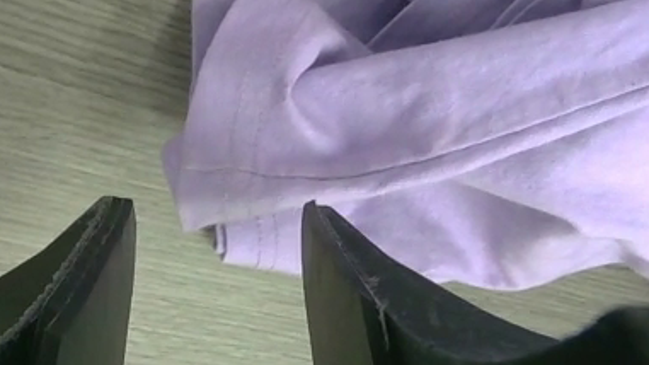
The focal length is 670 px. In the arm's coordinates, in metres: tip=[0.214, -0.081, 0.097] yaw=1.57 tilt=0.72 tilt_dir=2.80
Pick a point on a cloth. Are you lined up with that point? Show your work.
Cloth: at (588, 120)
Going straight down, the gripper lands at: (163, 158)
Offset right in the picture ≈ 0.114 m
Offset up in the picture ≈ 0.014 m
Picture right, in the arm's axes = (cos(yaw), sin(yaw)) = (cos(1.57), sin(1.57)) = (0.001, 1.000)
Picture up, in the arm's axes = (-sin(yaw), cos(yaw)) = (-1.000, 0.001)
Move = offset right × picture right + offset up × picture up = 0.114 × (0.001, 1.000) + 0.014 × (-1.000, 0.001) = (-0.014, 0.114) m
Target = tip + move = (0.214, -0.081) + (-0.014, 0.114) = (0.200, 0.033) m
Length of the move = √((-0.014)² + 0.114²) = 0.115 m
Lined up (within 0.02 m)? 0.115 ≥ 0.02, so no
